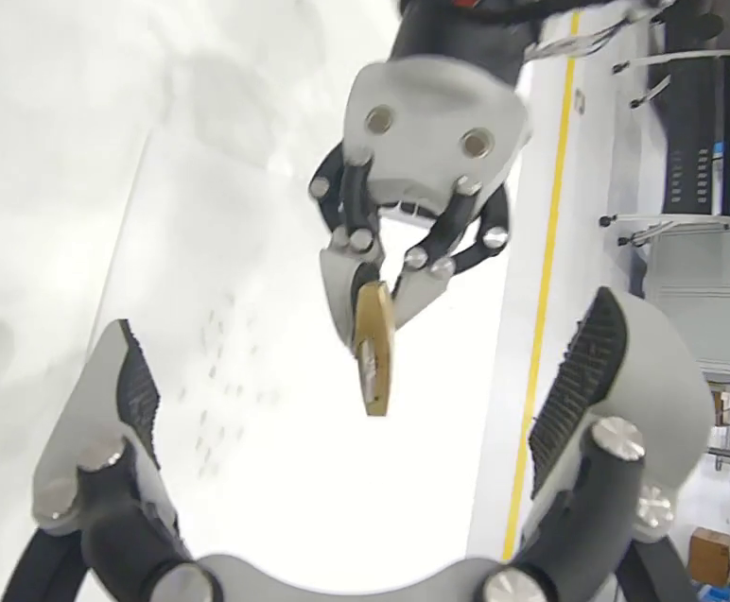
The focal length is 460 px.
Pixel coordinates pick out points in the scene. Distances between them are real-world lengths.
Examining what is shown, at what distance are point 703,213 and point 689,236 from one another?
32.1 centimetres

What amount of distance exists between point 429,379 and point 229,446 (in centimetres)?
21.7

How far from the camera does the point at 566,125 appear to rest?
2.323 meters

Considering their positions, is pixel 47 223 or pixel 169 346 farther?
pixel 169 346

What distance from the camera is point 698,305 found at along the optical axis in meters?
2.667

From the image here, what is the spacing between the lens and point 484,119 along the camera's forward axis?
0.176m

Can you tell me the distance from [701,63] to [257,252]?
3394mm

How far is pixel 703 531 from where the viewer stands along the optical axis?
4.567m

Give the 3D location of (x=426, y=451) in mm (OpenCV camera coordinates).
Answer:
(64, 150, 449)

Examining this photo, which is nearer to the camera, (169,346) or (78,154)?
(78,154)

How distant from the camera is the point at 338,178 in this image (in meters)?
0.195

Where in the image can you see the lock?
(376, 359)

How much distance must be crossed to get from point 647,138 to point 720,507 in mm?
4605

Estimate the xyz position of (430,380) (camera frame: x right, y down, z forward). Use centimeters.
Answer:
(6.7, 8.0, 45.2)

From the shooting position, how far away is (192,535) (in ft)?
0.934

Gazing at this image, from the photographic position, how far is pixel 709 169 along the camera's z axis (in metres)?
2.513

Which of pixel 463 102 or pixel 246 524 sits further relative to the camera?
pixel 246 524

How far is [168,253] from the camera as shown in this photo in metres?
0.277
